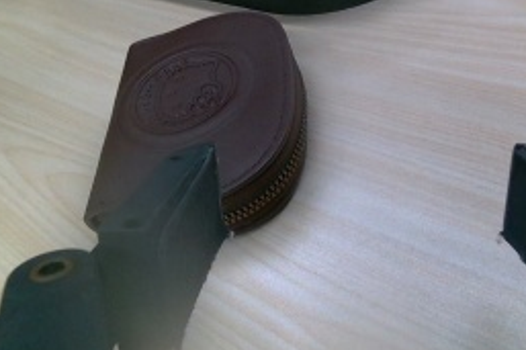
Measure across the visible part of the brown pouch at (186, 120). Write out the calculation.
Actual span ≈ 8.5 cm
Endpoints: (110, 119), (305, 122)
Span in pixels = √((305 − 110)² + (122 − 119)²) = 195 px
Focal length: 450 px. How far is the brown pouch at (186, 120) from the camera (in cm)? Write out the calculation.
Depth = focal length × actual span / span in pixels = 450 × 8.5 / 195 = 19.6 cm
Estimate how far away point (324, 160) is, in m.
0.19
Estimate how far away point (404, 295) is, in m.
0.15
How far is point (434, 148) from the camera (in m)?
0.18
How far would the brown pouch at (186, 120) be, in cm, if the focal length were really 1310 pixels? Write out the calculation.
Depth = focal length × actual span / span in pixels = 1310 × 8.5 / 195 = 57.1 cm
